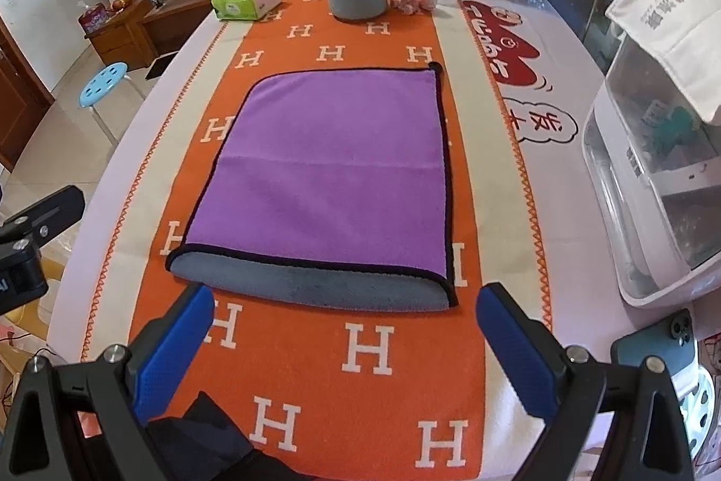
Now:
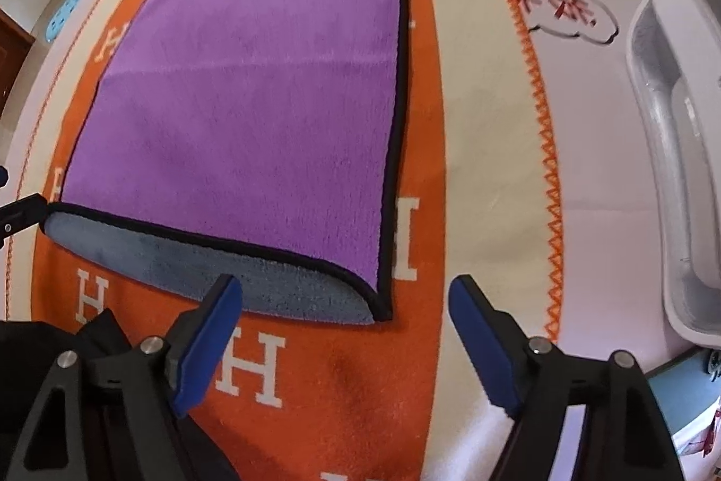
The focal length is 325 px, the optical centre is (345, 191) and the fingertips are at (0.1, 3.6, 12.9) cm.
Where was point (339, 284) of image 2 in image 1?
[432, 284]
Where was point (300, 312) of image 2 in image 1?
[405, 307]
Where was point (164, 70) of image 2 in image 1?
[282, 160]
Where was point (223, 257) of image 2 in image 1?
[360, 276]
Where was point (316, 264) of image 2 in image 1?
[420, 272]
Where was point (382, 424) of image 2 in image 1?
[458, 378]
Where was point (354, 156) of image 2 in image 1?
[427, 221]
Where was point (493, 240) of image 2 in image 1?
[505, 263]
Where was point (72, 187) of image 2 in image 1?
[201, 236]
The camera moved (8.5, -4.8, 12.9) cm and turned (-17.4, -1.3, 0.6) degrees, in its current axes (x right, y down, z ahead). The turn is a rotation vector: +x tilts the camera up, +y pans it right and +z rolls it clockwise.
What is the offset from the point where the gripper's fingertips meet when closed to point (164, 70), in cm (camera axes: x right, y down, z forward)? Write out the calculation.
In image 1: (282, 160)
Lens distortion: too large to triangulate
Estimated depth ≈ 23.1 cm
Right of the camera ≈ -15.4 cm
Down from the camera ≈ -10.3 cm
Offset = (right, down, depth) − fingertips = (-15.4, -10.3, 23.1) − (0.1, 3.6, 12.9) = (-15.5, -13.9, 10.2) cm
Is that point where the fingertips would close? no
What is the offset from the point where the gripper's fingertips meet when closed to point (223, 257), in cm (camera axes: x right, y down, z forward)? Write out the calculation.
In image 1: (360, 276)
Lens distortion: small
With the camera's turn undone = (360, 276) rotated by (17.4, 1.3, -0.6) degrees = (367, 175)
Disparity in x = 367 − 223 = 144 px
Pixels from centre = 367 − 345 = 22 px
Depth = (focal length × move right − pixels from centre × move ahead) ÷ disparity = (325 × 8.5 − 22 × 12.9) ÷ 144 = (2762.5 − 283.8) ÷ 144 = 2478.7 ÷ 144 = 17.2 cm
Right of the camera ≈ -6.9 cm
Down from the camera ≈ 3.8 cm
Offset = (right, down, depth) − fingertips = (-6.9, 3.8, 17.2) − (0.1, 3.6, 12.9) = (-7.0, 0.2, 4.3) cm
Is that point where the fingertips would close? no
